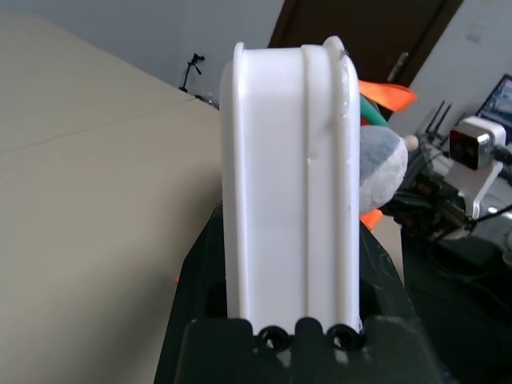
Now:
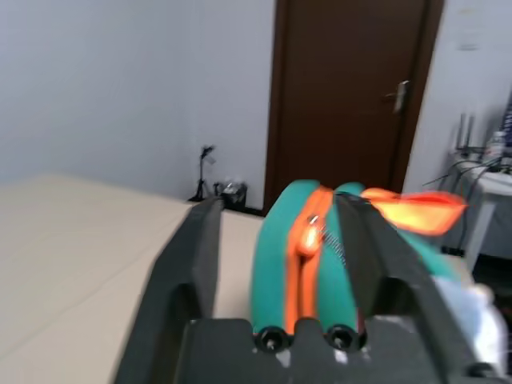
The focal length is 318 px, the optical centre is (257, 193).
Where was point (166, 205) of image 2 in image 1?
[161, 85]
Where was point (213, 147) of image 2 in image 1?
[203, 58]
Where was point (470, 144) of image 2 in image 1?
[439, 130]
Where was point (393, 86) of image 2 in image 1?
[397, 54]
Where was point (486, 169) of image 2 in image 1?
[441, 152]
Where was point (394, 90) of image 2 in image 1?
[396, 58]
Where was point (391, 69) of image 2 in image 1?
[399, 35]
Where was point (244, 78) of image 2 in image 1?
out of view
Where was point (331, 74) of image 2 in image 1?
[343, 20]
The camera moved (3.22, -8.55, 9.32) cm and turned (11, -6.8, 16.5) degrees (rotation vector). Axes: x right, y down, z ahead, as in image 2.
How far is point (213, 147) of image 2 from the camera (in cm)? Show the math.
Match in image 1: (203, 58)
Lens distortion: small
With the camera's turn undone = (203, 58) rotated by (-11, 6.8, -16.5) degrees = (218, 140)
Shift in y = 140 - 147 = -7 px, too small to triangulate
Estimated depth ~ 260.5 cm
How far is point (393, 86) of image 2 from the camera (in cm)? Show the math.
Match in image 1: (397, 54)
Lens distortion: small
With the camera's turn undone = (397, 54) rotated by (-11, 6.8, -16.5) degrees = (395, 78)
Shift in y = 78 - 86 = -8 px, too small to triangulate
Estimated depth ~ 208.6 cm
